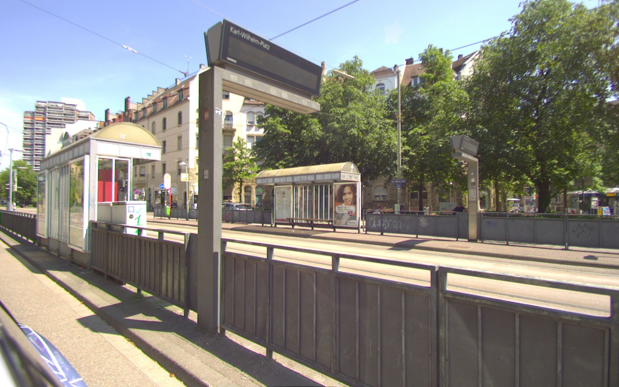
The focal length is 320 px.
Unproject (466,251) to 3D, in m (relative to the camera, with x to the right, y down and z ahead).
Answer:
(4.47, 1.57, 8.89)

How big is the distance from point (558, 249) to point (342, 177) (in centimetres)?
691

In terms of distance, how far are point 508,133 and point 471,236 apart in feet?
30.0

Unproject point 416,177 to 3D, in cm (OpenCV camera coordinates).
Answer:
(874, -115, 2518)

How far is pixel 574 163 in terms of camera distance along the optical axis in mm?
16551

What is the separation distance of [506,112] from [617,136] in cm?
510

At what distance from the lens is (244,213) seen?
61.2 feet

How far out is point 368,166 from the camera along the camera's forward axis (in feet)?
78.3

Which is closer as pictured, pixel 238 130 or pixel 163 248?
pixel 163 248

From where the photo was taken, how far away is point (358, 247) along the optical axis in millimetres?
10397

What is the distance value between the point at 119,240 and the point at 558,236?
35.5ft

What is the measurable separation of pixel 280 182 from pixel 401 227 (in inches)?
224

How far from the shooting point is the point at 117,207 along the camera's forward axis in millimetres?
5398

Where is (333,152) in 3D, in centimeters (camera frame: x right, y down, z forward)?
(241, -322, 2654)

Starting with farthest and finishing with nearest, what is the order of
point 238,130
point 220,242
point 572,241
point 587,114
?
1. point 238,130
2. point 587,114
3. point 220,242
4. point 572,241

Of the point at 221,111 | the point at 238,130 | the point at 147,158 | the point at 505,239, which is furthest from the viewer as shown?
the point at 238,130

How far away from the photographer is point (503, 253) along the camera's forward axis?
8.30m

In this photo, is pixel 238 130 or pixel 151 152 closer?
pixel 151 152

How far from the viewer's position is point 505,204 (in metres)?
41.7

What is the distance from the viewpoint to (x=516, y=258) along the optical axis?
317 inches

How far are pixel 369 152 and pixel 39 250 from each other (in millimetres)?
21059

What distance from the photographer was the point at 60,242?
25.3 feet

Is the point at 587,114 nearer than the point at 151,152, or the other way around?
the point at 151,152
